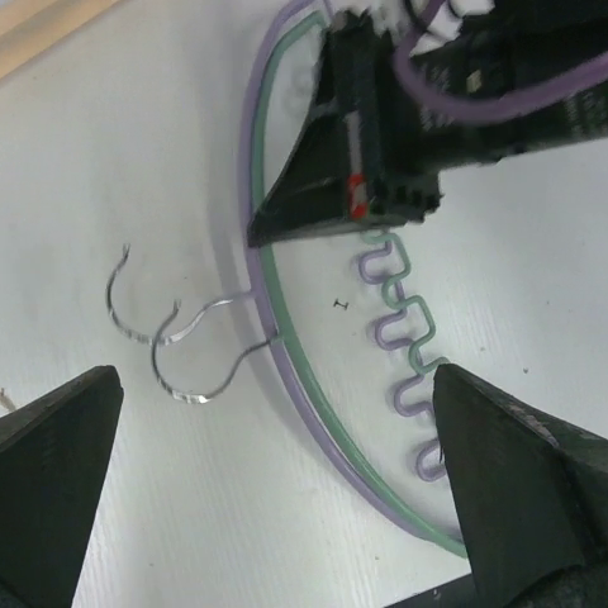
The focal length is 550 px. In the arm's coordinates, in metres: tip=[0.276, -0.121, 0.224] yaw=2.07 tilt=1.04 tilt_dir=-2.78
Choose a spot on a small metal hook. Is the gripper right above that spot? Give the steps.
Small metal hook: pixel (193, 398)
Spot straight below the gripper: (206, 379)
Error right in the image ≈ -0.008 m
Error up in the image ≈ -0.011 m
Image right, in the arm's axes = (cos(yaw), sin(yaw)) = (cos(2.07), sin(2.07)) = (-0.479, 0.878)
Image up, in the arm's axes = (-sin(yaw), cos(yaw)) = (-0.878, -0.479)
Move = error right · image right + error up · image up = -0.008 · (-0.479, 0.878) + (-0.011) · (-0.878, -0.479) = (0.013, -0.002) m
Target = tip + move = (0.276, -0.121) + (0.013, -0.002) = (0.289, -0.123) m
Distance to move = √(0.013² + (-0.002)²) = 0.013 m
Lined up (within 0.02 m)? 0.013 < 0.02, so yes
